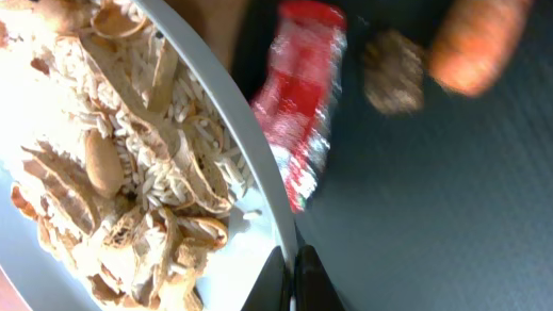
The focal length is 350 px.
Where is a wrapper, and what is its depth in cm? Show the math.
Position in the image: (294, 102)
Opposite edges: (255, 97), (333, 112)
Apparent span = √((333 − 255)² + (112 − 97)²) = 79 px
Actual span ≈ 5.0 cm
Distance from the camera = focal length × actual span ÷ apparent span = 350 × 5.0 ÷ 79 = 22.2 cm
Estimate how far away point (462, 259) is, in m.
0.205
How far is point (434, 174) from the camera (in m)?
0.204
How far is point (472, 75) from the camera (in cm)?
17.0
